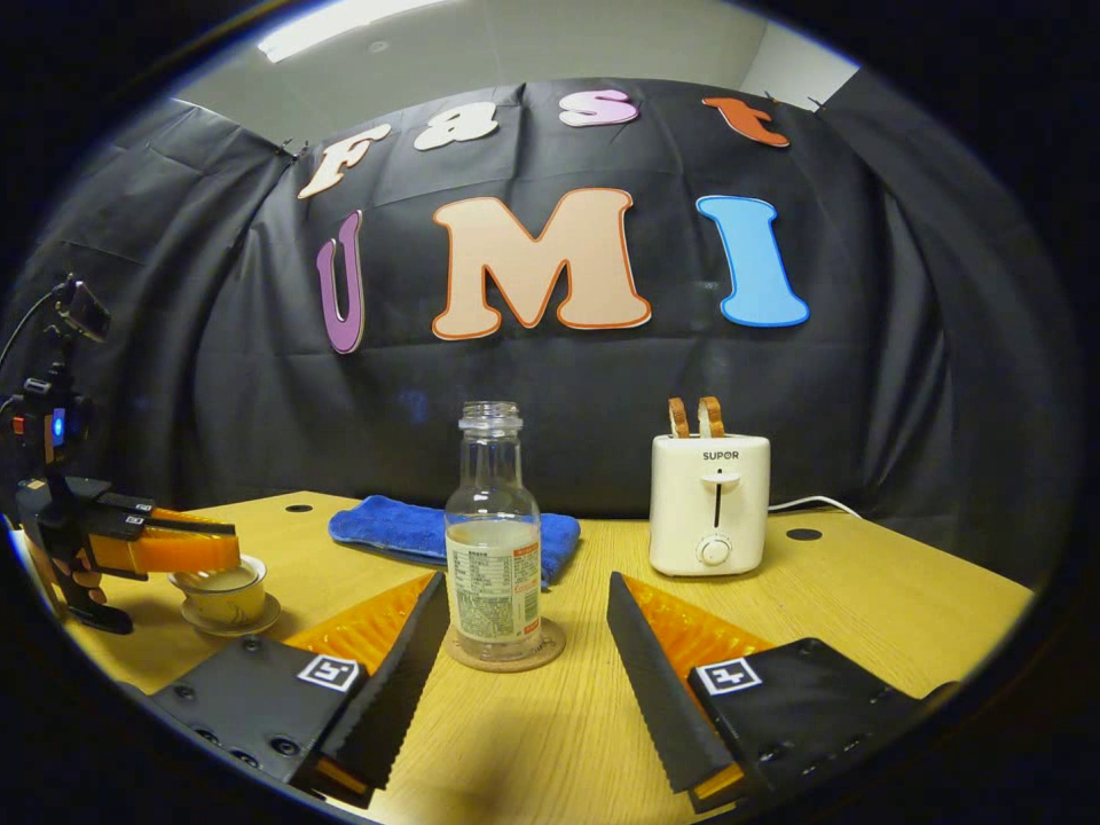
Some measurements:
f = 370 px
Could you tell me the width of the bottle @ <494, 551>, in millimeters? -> roughly 57 mm
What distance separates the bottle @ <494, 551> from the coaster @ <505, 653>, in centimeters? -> roughly 9.8 cm
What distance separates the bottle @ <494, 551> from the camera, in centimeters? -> roughly 20.4 cm
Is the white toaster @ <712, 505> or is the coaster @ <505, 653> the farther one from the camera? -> the white toaster
